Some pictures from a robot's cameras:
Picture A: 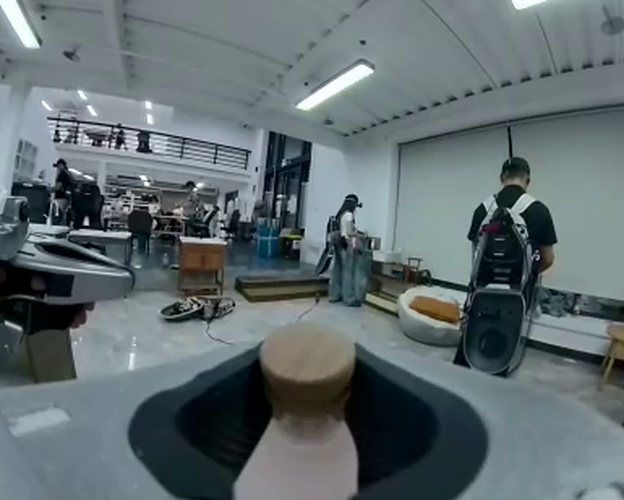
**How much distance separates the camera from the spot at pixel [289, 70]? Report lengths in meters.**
2.49m

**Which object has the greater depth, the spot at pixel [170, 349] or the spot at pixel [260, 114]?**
the spot at pixel [260, 114]

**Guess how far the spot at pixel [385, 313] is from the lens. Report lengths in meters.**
3.43m

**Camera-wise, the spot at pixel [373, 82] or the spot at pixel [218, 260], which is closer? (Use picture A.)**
the spot at pixel [373, 82]

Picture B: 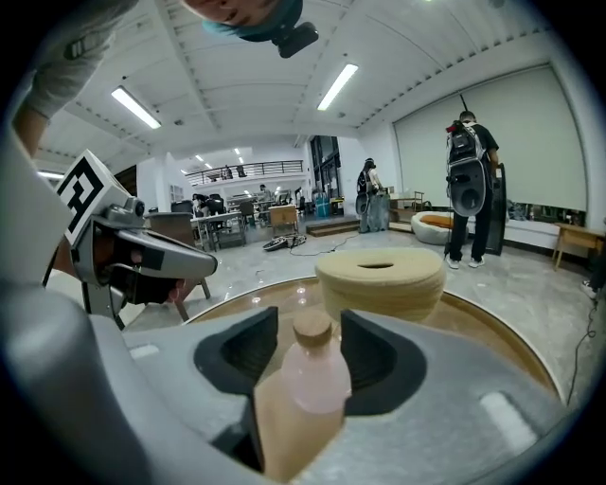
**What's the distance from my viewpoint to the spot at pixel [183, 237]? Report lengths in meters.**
0.90m

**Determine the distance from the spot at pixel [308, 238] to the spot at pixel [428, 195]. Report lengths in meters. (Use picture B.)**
2.92m

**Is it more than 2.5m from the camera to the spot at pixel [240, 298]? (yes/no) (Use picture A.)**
yes

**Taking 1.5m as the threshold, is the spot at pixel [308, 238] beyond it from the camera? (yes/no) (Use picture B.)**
yes

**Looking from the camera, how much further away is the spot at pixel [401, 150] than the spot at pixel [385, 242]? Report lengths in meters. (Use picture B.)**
0.65m

